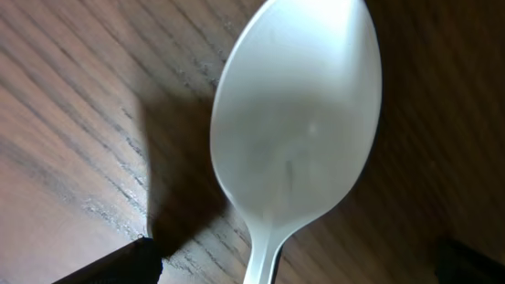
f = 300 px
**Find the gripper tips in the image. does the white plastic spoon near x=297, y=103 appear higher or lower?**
Higher.

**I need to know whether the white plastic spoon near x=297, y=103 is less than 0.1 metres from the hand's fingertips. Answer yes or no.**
Yes.

